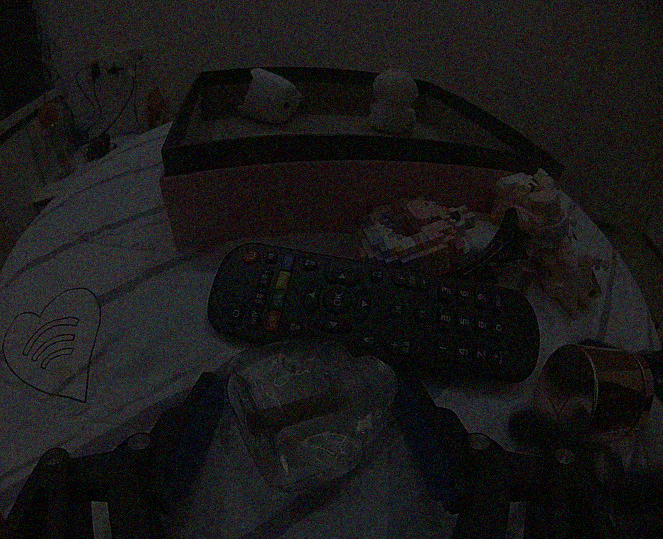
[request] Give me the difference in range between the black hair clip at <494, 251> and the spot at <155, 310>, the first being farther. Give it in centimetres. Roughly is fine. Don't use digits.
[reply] three centimetres
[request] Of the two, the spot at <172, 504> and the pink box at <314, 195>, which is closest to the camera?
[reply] the spot at <172, 504>
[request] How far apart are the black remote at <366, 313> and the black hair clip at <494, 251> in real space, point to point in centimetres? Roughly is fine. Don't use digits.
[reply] nine centimetres
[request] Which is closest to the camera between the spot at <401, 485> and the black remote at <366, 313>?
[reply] the spot at <401, 485>
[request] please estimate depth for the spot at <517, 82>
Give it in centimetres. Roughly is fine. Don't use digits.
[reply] one hundred eleven centimetres
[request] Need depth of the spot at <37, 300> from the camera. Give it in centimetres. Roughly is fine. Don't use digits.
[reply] twelve centimetres
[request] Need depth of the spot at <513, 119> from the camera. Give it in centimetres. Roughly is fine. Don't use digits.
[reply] one hundred twenty-six centimetres
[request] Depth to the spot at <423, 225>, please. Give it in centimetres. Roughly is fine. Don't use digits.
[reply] fifteen centimetres
